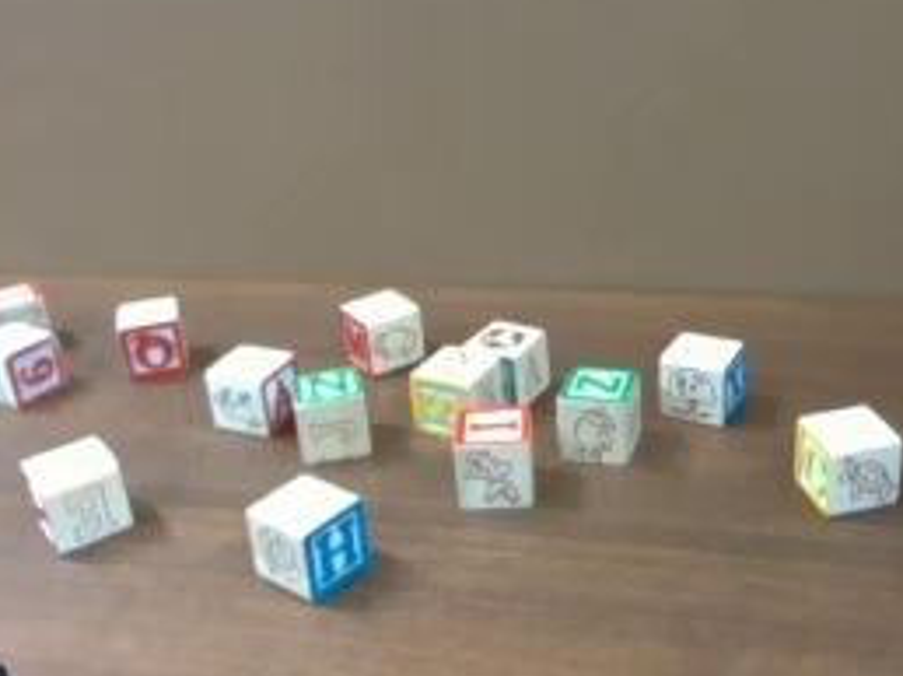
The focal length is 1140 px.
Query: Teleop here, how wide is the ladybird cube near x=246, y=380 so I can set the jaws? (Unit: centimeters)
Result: I'd estimate 3.9 cm.
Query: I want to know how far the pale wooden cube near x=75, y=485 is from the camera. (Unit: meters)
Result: Approximately 0.436 m.
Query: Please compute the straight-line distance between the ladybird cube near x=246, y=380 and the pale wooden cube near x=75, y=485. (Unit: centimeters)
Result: The distance is about 9.3 cm.
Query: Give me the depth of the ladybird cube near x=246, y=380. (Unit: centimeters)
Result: Its depth is about 50.8 cm.
